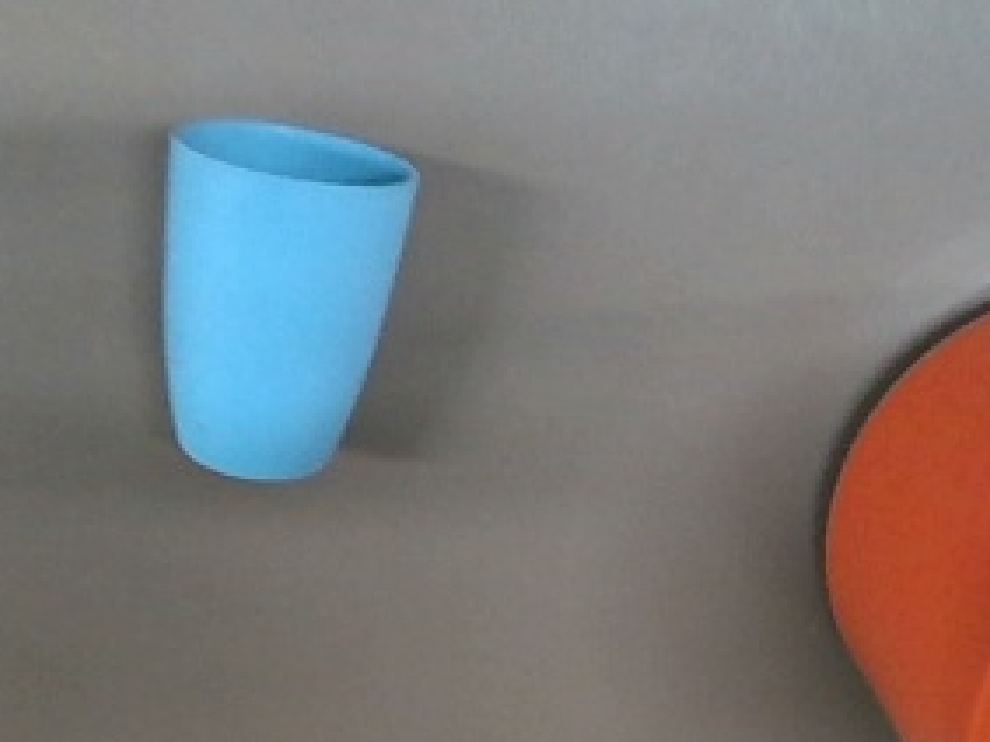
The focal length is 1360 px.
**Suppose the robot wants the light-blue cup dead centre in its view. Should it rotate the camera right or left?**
Left.

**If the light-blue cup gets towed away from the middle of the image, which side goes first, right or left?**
Left.

